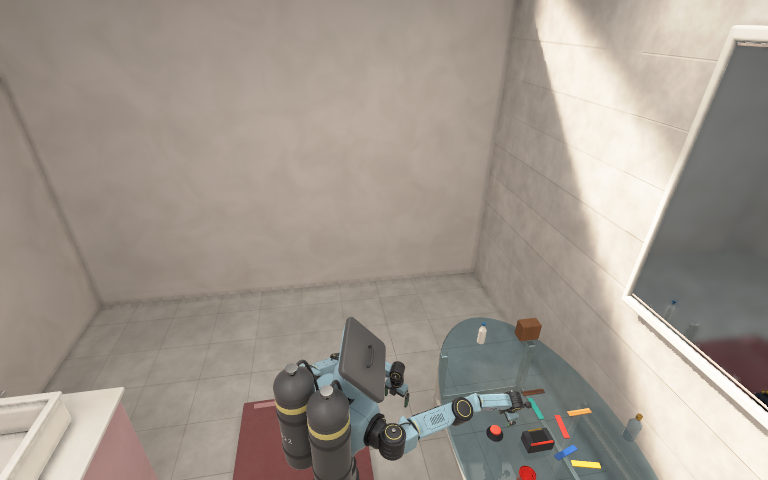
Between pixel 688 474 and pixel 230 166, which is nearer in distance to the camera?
pixel 688 474

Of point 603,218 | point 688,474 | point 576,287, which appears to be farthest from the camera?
point 576,287

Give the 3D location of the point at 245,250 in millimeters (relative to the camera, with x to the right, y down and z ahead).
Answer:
(-1363, 103, 3842)

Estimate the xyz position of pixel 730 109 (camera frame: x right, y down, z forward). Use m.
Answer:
(1.398, -0.527, 1.576)

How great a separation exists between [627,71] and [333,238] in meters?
2.742

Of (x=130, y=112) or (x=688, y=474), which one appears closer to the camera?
(x=688, y=474)

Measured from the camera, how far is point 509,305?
369.8cm

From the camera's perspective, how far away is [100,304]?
3.849 meters

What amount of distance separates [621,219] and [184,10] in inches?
127.92

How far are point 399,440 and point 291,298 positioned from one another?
2807 millimetres

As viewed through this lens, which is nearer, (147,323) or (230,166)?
(230,166)

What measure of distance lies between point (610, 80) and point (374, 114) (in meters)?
1.819

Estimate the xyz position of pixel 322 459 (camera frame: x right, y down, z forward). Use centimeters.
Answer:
(-20.8, 74.4, 132.3)

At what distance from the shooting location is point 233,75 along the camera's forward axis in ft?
10.077

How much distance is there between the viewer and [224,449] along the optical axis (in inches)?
103.04

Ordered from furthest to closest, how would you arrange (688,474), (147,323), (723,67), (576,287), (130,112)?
1. (147,323)
2. (130,112)
3. (576,287)
4. (688,474)
5. (723,67)

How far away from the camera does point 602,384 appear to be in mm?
2517

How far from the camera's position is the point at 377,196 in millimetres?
3810

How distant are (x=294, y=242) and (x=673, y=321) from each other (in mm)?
3069

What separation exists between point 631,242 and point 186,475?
3.036 metres

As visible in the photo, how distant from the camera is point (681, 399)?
1958 millimetres

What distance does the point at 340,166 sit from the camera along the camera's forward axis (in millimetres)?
3593

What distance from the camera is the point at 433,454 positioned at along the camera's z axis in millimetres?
2614
